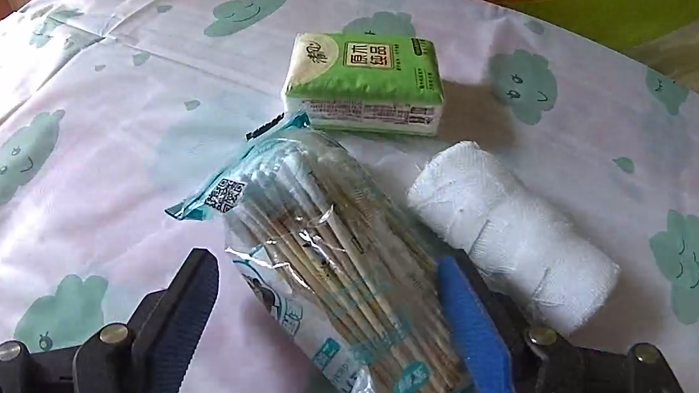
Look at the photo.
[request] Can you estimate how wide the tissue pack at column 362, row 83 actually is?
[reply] 7cm
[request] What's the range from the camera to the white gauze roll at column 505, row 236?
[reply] 11cm
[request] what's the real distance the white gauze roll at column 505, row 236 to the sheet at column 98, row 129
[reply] 20cm
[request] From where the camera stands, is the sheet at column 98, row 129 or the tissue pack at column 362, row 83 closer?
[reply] the tissue pack
